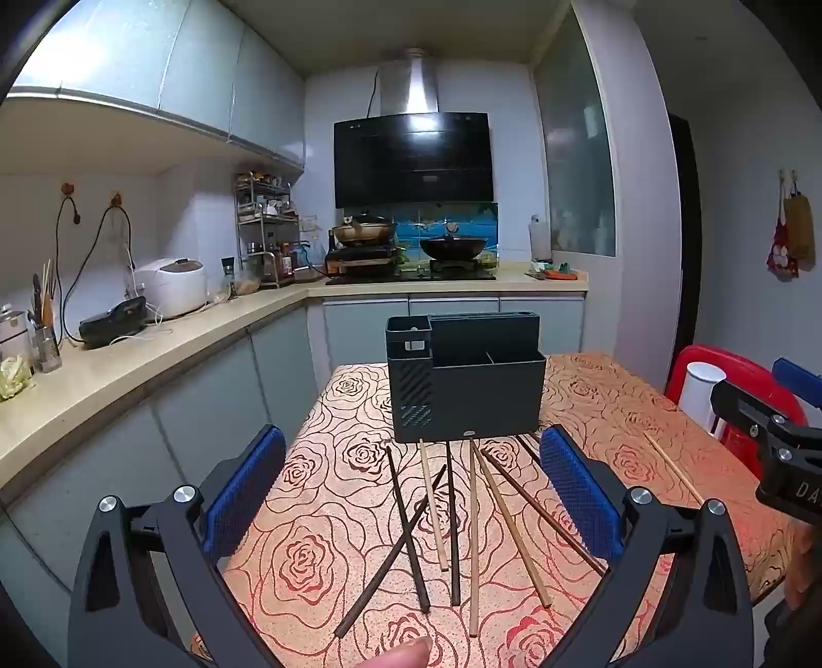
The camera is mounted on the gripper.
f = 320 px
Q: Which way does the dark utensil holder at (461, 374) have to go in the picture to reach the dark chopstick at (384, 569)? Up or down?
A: down
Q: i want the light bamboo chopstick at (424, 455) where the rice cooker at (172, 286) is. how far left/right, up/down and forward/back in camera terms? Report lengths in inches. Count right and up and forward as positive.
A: -32.5, +13.2, +17.7
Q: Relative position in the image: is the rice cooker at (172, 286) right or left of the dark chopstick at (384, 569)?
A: left
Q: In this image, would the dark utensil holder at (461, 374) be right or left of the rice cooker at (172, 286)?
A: right
